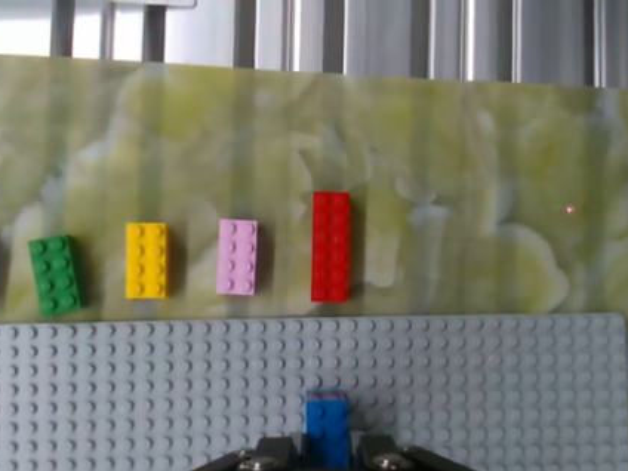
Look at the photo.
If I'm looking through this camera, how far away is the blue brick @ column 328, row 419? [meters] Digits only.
0.257

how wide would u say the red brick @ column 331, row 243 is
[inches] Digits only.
0.6

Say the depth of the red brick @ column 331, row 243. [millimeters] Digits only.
282

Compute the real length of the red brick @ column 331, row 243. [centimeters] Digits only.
4.6

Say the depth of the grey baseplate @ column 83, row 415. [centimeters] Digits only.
28.0

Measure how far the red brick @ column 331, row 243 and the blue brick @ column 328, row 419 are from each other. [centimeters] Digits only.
7.3

